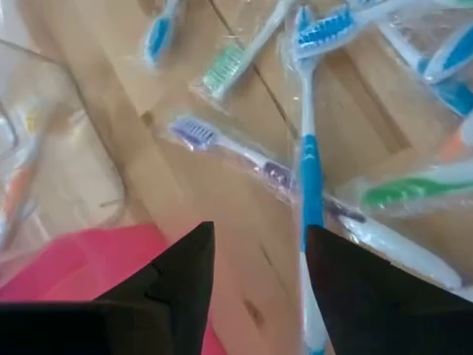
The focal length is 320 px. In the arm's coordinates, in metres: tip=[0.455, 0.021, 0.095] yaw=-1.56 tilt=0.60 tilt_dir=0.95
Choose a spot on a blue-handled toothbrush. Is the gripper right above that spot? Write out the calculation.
Blue-handled toothbrush: at (308, 169)
Where the gripper would land: (310, 216)
Error right in the picture ≈ -0.002 m
Error up in the picture ≈ 0.024 m
Picture right, in the arm's axes = (cos(yaw), sin(yaw)) = (cos(-1.56), sin(-1.56)) = (0.011, -1.000)
Picture up, in the arm's axes = (-sin(yaw), cos(yaw)) = (1.000, 0.011)
Move = error right · picture right + error up · picture up = -0.002 · (0.011, -1.000) + 0.024 · (1.000, 0.011) = (0.024, 0.002) m
Goal = tip + move = (0.455, 0.021) + (0.024, 0.002) = (0.479, 0.023) m
Distance to move = √(0.024² + 0.002²) = 0.024 m
Lined up (within 0.02 m)? 0.024 ≥ 0.02, so no
